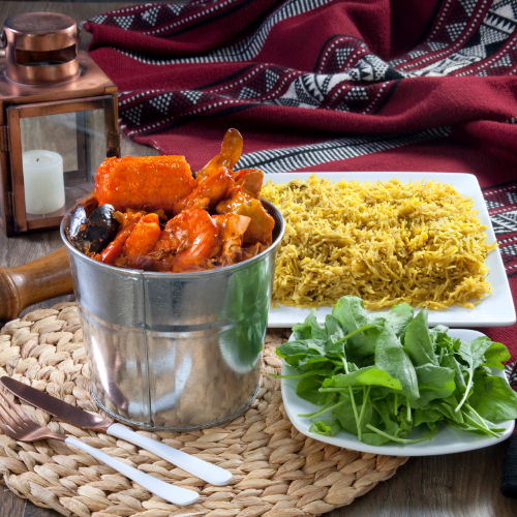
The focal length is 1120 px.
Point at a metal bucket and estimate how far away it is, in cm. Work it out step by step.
Pixel: (175, 338)
Opposite edges: (86, 351), (266, 324)
Size in the image = √((266 − 86)² + (351 − 324)²) = 182 px
Real size ≈ 14.4 cm
Distance from the camera = focal length × real size ÷ size in the image = 1120 × 14.4 ÷ 182 = 88.6 cm
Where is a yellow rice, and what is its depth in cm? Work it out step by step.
Pixel: (377, 244)
Opposite edges: (284, 236), (493, 248)
Size in the image = √((493 − 284)² + (248 − 236)²) = 209 px
Real size ≈ 20.7 cm
Distance from the camera = focal length × real size ÷ size in the image = 1120 × 20.7 ÷ 209 = 110.9 cm
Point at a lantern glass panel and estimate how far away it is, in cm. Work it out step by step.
Pixel: (60, 159)
Opposite edges: (33, 219), (82, 111)
Size in the image = √((82 − 33)² + (219 − 111)²) = 119 px
Real size ≈ 12.9 cm
Distance from the camera = focal length × real size ÷ size in the image = 1120 × 12.9 ÷ 119 = 121.4 cm
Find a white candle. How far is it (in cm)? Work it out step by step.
Pixel: (42, 182)
Opposite edges: (41, 149), (44, 213)
Size in the image = √((44 − 41)² + (213 − 149)²) = 64 px
Real size ≈ 6.9 cm
Distance from the camera = focal length × real size ÷ size in the image = 1120 × 6.9 ÷ 64 = 120.8 cm
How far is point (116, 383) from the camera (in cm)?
91.1
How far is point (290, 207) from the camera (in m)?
1.168
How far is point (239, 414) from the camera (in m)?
0.943
